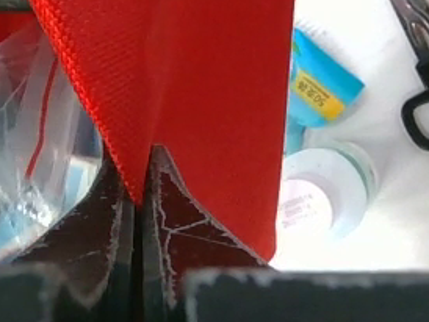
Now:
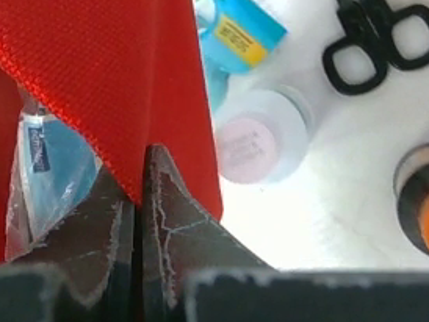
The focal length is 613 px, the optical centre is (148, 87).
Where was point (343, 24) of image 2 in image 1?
[423, 78]
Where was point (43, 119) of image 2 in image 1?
hidden
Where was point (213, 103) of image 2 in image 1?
[288, 150]
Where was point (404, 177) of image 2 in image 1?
out of view
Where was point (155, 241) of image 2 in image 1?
on the gripper
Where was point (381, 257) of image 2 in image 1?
out of view
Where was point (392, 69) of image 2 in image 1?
out of view
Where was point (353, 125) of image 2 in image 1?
out of view
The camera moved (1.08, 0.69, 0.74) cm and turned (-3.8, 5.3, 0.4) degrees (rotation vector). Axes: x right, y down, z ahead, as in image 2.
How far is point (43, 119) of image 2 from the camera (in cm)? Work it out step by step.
Same point in image 1: hidden, so can't triangulate
Estimated depth ~ 15.1 cm
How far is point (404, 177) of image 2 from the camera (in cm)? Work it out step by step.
Same point in image 1: out of view, so can't triangulate
Estimated depth ~ 28.3 cm
